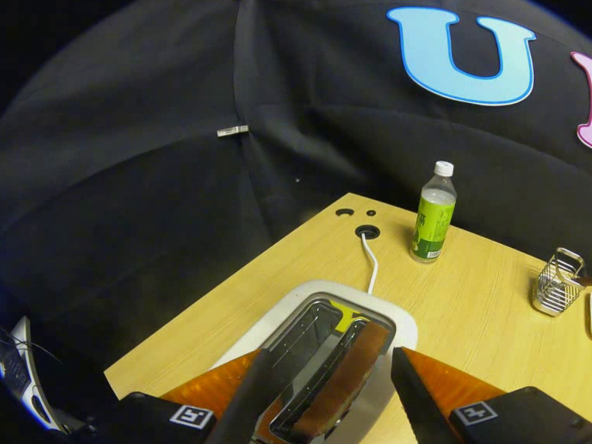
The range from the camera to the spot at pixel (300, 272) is 45 centimetres.
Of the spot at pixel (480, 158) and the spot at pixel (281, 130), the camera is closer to the spot at pixel (480, 158).
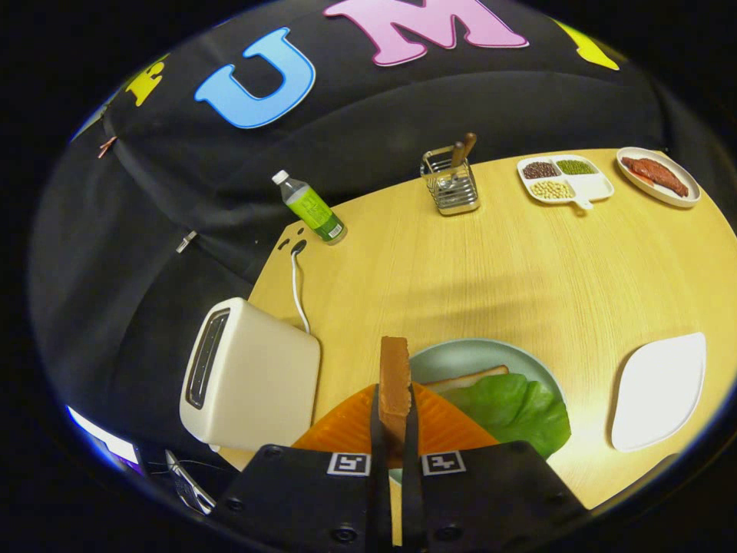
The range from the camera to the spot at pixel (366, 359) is 32 centimetres.
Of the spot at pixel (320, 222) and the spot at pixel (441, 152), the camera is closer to the spot at pixel (441, 152).
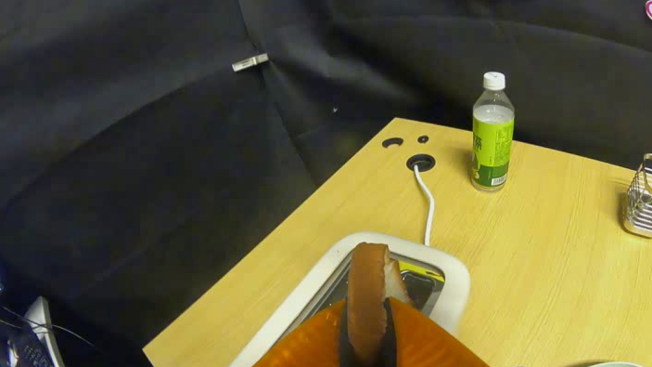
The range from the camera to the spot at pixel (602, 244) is 29 centimetres.
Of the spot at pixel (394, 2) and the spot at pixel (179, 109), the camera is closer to the spot at pixel (394, 2).
